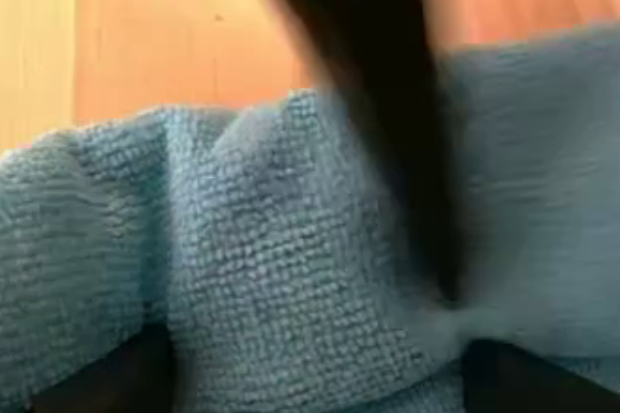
Query: Pushing the cloth at pixel [455, 305] from its left side in the image, would it travel toward the edge or the middle of the photo?
Result: the edge
Query: Mirror this picture across its horizontal midline: is the cloth at pixel [455, 305] now left or right of centre?
Result: right
